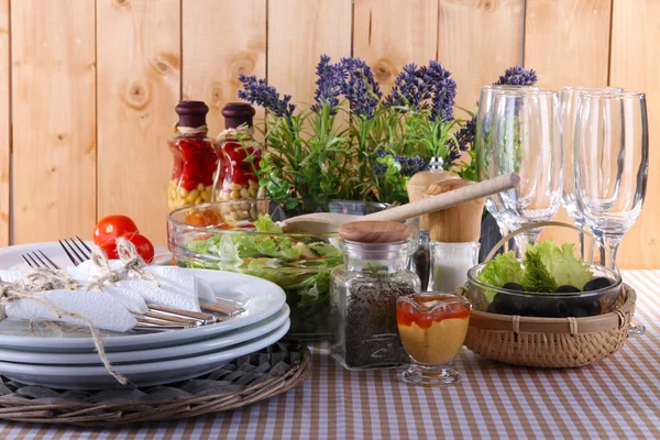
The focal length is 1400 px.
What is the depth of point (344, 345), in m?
1.14
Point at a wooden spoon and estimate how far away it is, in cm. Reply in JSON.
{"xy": [402, 210], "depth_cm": 119.3}
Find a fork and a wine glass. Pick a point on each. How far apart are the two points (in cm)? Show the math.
Fork: pixel (142, 319), depth ~ 106.0 cm
Wine glass: pixel (611, 166), depth ~ 119.2 cm
Difference in the image plane ~ 39.9 cm
Depth difference = 119.2 - 106.0 = 13.2 cm
Straight-line distance = sqrt(difference in the image plane**2 + depth difference**2) = sqrt(39.9**2 + 13.2**2) = 42.0 cm
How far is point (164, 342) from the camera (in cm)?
103.8
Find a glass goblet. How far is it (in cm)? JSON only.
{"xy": [569, 149], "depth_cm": 128.9}
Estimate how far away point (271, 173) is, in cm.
140.8
